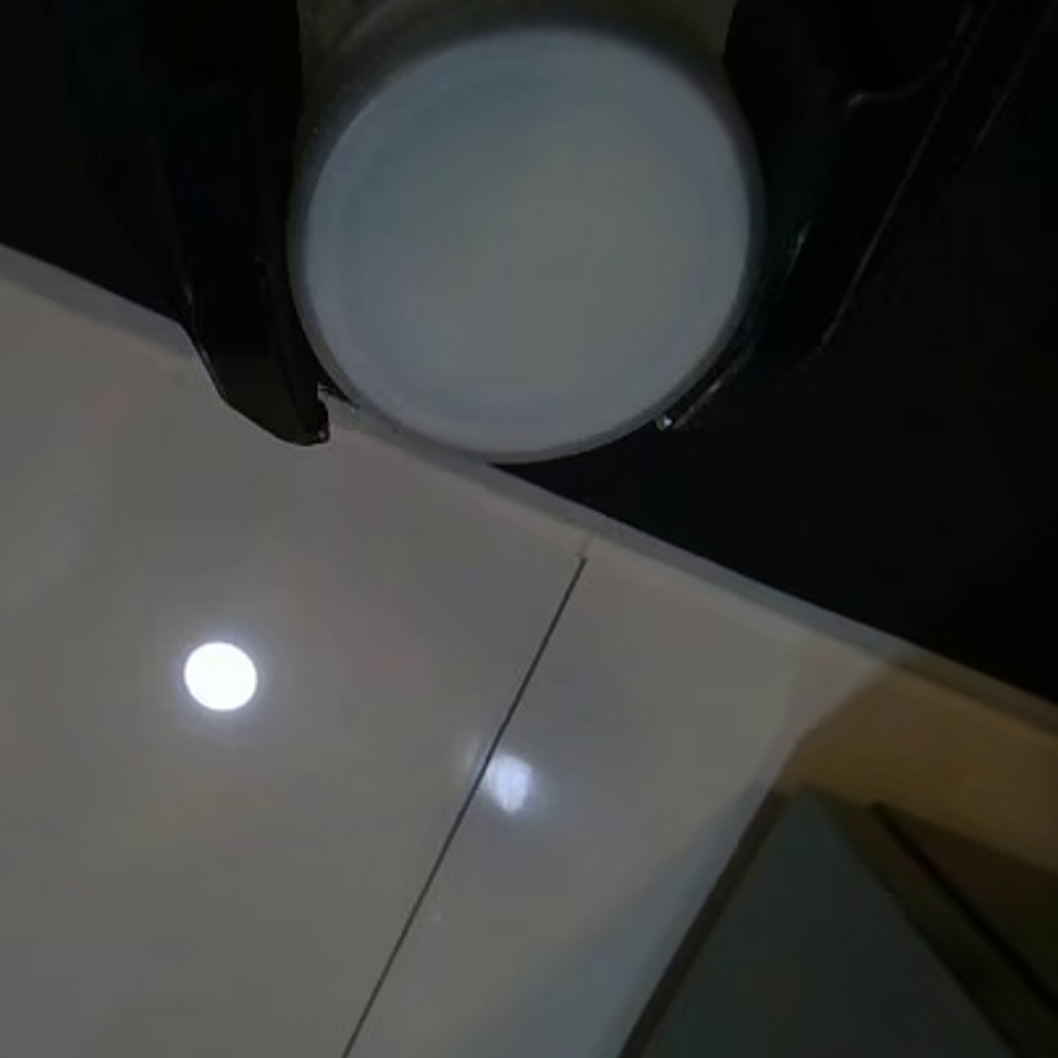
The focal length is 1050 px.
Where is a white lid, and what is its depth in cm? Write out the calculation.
Location: (526, 219)
Endpoints: (300, 229), (749, 254)
Size in the image = √((749 − 300)² + (254 − 229)²) = 450 px
Real size ≈ 3.1 cm
Distance from the camera = focal length × real size / size in the image = 1050 × 3.1 / 450 = 7.2 cm
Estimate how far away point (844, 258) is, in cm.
7.3
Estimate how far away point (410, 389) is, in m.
0.078
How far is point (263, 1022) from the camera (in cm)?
85.2
